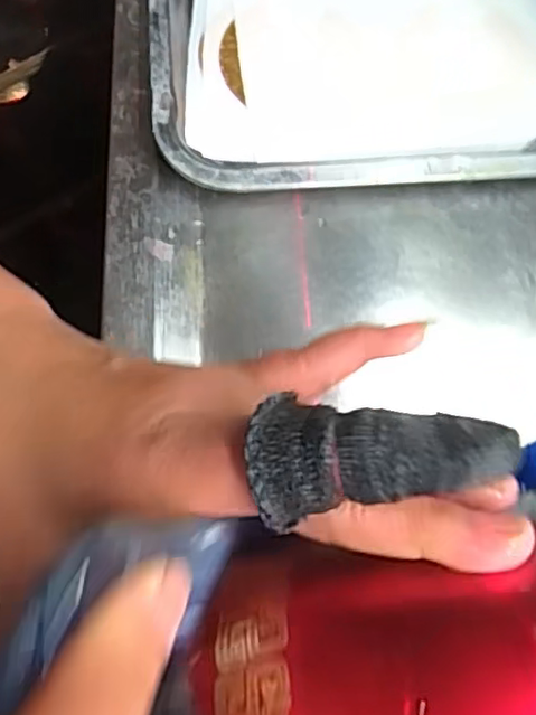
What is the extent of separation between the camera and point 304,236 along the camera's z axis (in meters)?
0.324

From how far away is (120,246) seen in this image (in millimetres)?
306

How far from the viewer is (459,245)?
0.325 metres

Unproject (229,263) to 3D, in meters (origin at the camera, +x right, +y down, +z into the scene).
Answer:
(-0.018, -0.047, 0.318)

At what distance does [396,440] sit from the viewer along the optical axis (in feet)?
0.514

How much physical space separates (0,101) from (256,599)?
497 mm

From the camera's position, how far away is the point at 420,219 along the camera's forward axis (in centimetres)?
32.3

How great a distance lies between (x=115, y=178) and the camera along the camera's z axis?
31.4cm

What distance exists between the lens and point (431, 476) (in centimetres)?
15.4

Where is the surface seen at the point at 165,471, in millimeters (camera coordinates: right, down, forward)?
(-25, 25, 172)

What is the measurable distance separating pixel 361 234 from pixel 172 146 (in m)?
0.100

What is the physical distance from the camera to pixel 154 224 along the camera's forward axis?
0.310 m

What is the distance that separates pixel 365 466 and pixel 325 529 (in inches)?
1.53

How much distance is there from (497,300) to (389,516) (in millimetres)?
172

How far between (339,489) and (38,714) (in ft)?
0.227

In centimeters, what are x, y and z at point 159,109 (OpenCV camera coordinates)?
(-5.2, -12.0, 30.6)

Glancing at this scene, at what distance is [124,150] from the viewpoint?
0.320 meters
